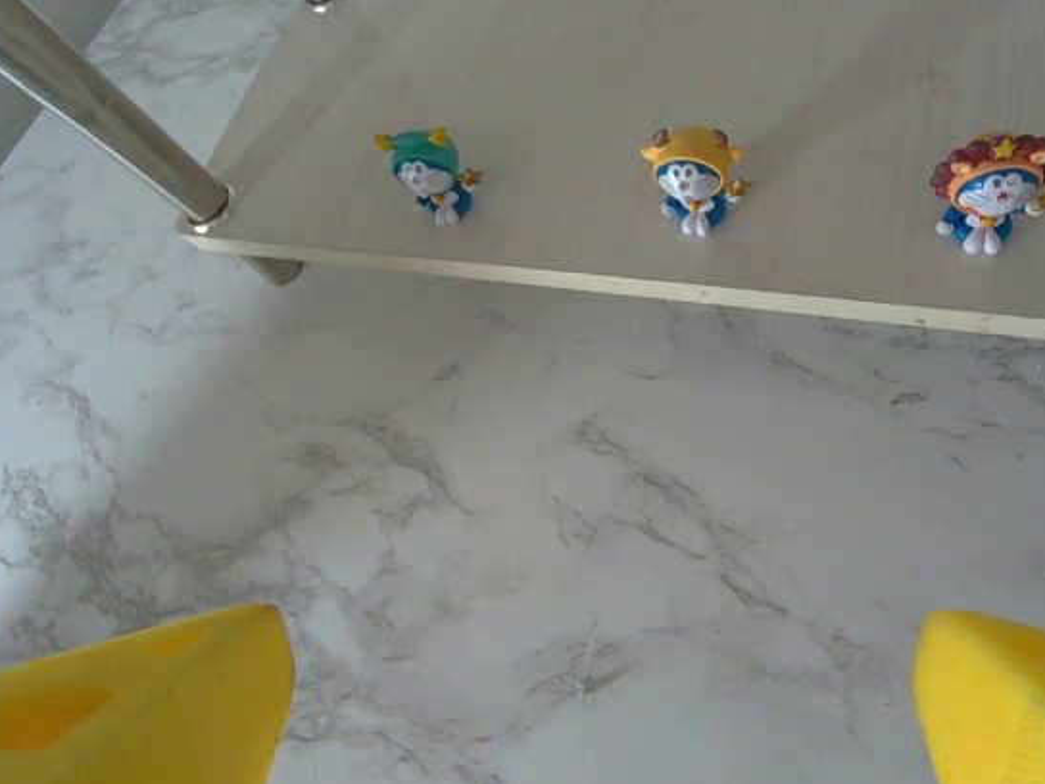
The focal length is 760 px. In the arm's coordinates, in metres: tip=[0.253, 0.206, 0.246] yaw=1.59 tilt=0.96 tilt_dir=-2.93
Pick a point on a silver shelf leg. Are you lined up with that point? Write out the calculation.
Silver shelf leg: at (24, 47)
Spot straight below the gripper: (761, 730)
Offset right in the image ≈ -0.253 m
Offset up in the image ≈ 0.242 m
Image right, in the arm's axes = (cos(yaw), sin(yaw)) = (cos(1.59), sin(1.59)) = (-0.019, 1.000)
Image up, in the arm's axes = (-sin(yaw), cos(yaw)) = (-1.000, -0.019)
Move = offset right × image right + offset up × image up = -0.253 × (-0.019, 1.000) + 0.242 × (-1.000, -0.019) = (-0.237, -0.258) m
Target = tip + move = (0.253, 0.206) + (-0.237, -0.258) = (0.016, -0.052) m
Length of the move = √((-0.237)² + (-0.258)²) = 0.350 m
Lined up (within 0.02 m)? 0.350 ≥ 0.02, so no
